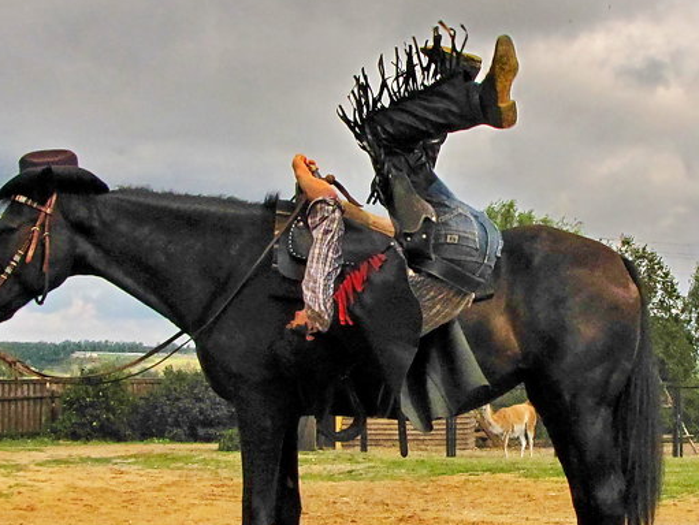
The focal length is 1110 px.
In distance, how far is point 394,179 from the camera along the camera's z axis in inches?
240

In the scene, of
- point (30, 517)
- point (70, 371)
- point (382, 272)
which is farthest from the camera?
point (30, 517)

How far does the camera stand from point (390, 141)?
20.2 ft

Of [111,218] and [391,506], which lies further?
[391,506]

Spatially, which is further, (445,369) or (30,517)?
(30,517)

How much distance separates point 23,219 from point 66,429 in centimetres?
2401

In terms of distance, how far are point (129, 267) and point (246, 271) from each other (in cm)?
72

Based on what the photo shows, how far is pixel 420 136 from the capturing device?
6089 mm

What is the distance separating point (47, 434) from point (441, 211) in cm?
2514

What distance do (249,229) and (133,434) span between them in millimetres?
23848

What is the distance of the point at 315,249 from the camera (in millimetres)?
5835

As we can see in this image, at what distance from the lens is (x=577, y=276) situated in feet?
20.0

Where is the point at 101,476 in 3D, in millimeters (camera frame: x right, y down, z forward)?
(-3667, 3160, 16088)

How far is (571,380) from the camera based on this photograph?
5.98m

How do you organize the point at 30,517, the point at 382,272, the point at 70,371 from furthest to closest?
the point at 30,517 → the point at 70,371 → the point at 382,272

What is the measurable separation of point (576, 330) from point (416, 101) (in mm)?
1493

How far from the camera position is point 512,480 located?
600 inches

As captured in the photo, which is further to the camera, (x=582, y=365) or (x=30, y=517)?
(x=30, y=517)

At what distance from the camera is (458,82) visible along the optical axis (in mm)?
5976

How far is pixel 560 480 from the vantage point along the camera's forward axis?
15033 millimetres

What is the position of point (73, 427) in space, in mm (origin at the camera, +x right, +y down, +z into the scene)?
(-7367, 4379, 29058)

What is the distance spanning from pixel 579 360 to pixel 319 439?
17.2 metres

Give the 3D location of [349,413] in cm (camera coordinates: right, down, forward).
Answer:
(0, 86, 623)
